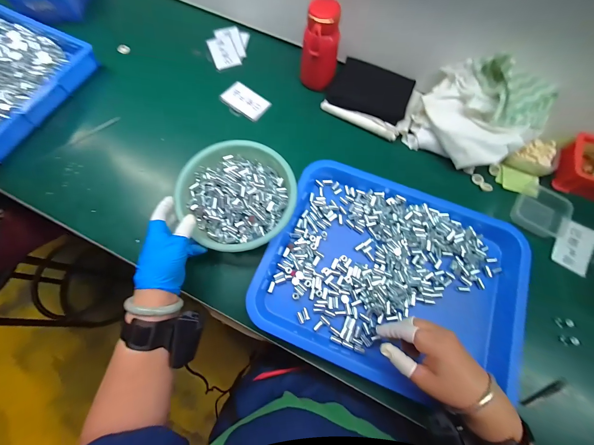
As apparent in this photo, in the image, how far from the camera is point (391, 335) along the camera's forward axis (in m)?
0.321

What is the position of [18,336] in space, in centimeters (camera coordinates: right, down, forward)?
(-123.3, 50.3, 114.9)

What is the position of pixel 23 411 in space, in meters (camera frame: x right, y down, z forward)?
(-1.162, 0.802, 1.103)

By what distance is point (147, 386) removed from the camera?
304mm

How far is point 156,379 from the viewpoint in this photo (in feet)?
1.041

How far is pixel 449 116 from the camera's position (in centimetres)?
47.6

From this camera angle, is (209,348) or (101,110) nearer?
(101,110)

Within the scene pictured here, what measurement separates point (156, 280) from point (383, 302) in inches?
12.52

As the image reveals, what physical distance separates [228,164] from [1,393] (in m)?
1.548

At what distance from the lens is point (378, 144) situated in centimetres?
54.3

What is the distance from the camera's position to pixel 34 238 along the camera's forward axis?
670mm

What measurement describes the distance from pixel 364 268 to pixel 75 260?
50.87 inches

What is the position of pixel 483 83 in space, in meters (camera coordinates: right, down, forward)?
(0.315, -0.235, 0.439)

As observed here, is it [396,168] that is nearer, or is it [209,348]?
[396,168]

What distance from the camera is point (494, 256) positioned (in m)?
0.439

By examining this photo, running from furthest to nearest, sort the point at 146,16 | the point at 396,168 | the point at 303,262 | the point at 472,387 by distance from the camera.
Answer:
the point at 146,16, the point at 396,168, the point at 303,262, the point at 472,387

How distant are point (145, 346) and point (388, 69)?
0.656m

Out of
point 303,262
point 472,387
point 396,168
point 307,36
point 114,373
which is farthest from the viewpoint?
point 396,168

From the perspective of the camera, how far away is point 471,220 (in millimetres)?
436

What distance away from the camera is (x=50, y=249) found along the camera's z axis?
3.463 feet

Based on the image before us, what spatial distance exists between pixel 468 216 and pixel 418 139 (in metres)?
0.172

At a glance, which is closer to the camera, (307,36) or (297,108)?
(307,36)

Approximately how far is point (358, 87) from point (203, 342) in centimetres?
113.4
